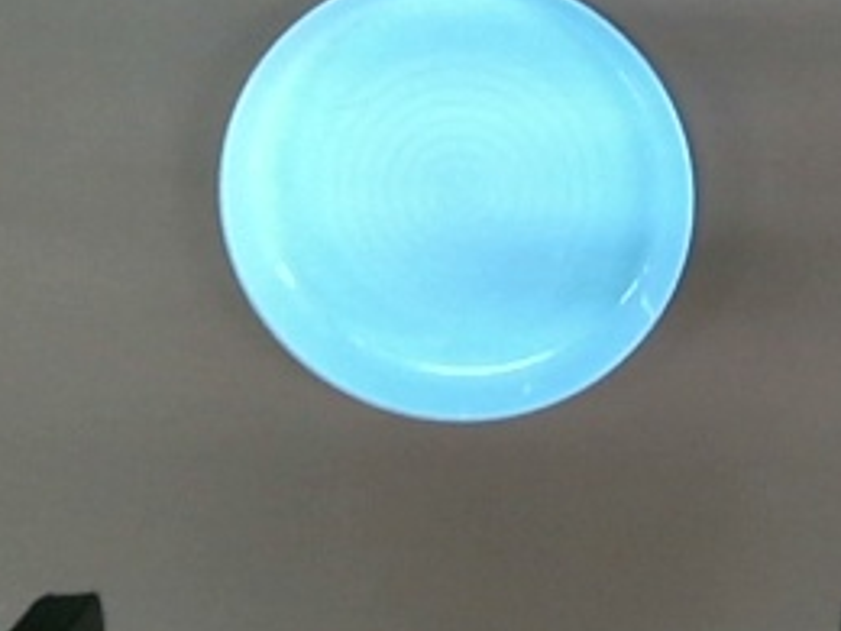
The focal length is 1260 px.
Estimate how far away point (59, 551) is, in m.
0.558
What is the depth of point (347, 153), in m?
0.507
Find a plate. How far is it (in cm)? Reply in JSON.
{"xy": [454, 160], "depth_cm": 50.9}
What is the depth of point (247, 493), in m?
0.550
